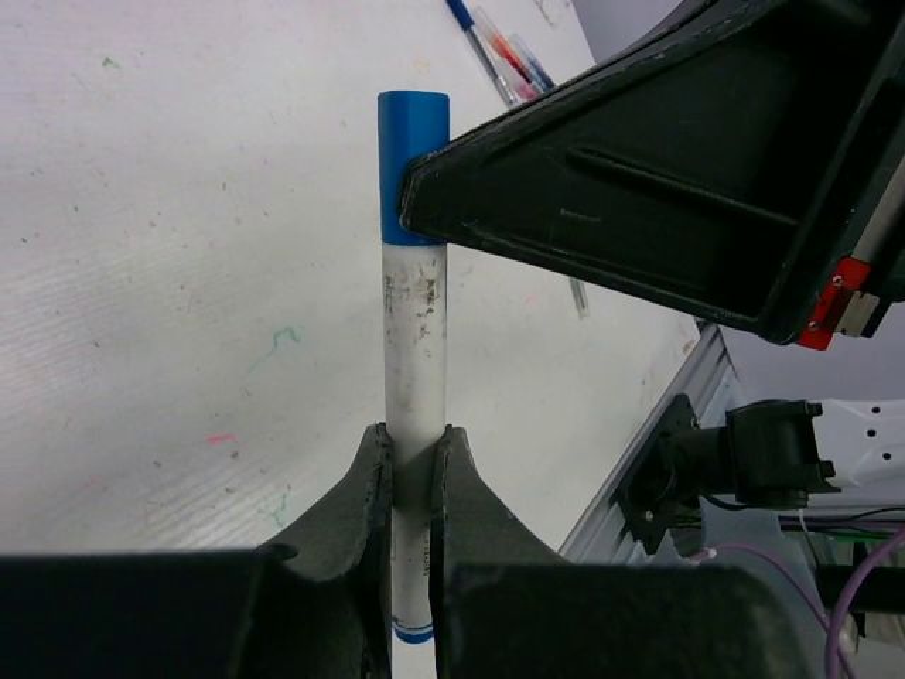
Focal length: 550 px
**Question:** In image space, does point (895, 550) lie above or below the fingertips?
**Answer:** Below.

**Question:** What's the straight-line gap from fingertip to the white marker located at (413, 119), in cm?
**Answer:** Approx. 7.9 centimeters.

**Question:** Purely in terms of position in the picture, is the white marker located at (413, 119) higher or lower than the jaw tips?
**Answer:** Higher.

